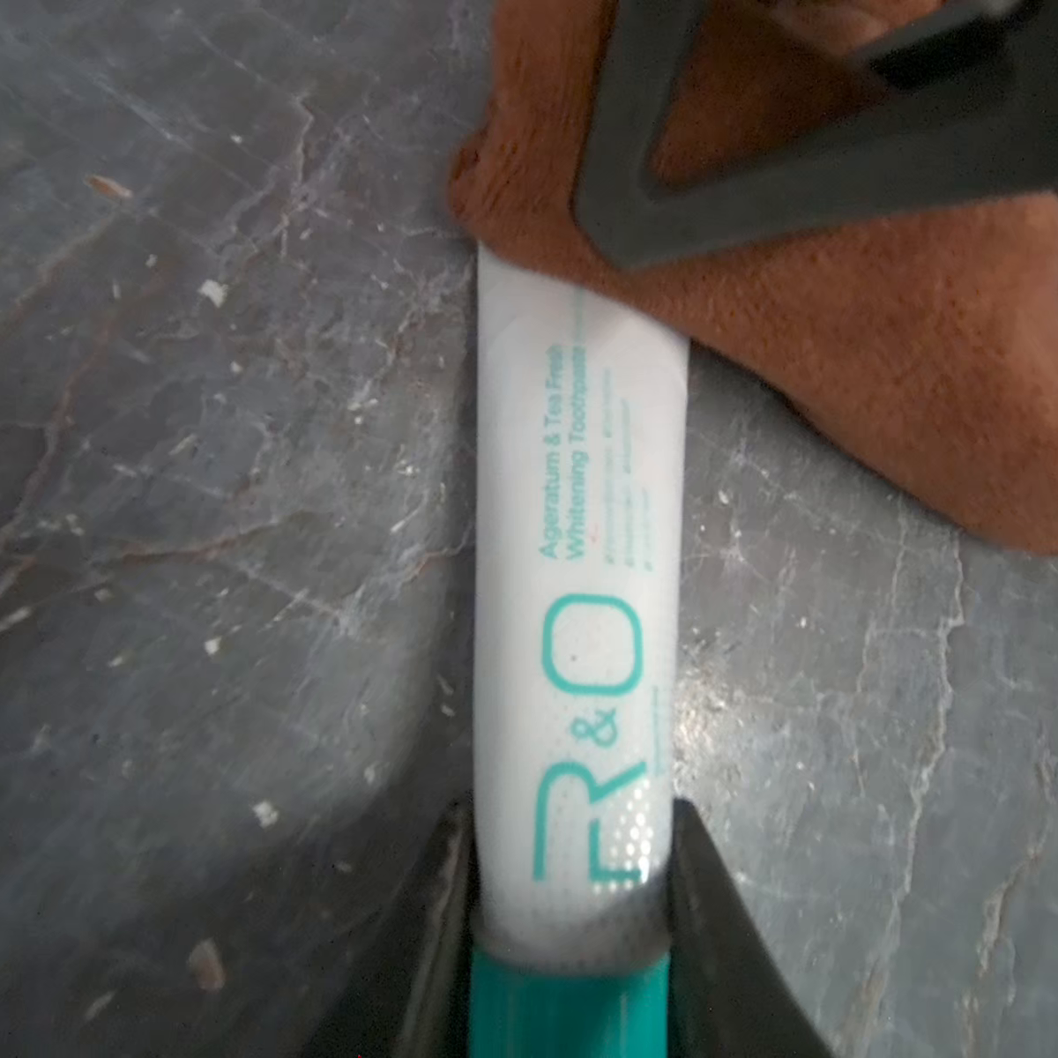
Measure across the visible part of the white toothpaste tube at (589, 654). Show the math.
Physical size ≈ 3.0 cm
Endpoints: (475, 653), (675, 655)
Size in the image = sqrt((675 - 475)^2 + (655 - 653)^2) = 200 px
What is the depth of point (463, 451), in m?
0.115
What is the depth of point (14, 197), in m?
0.101
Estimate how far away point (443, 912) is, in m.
0.073
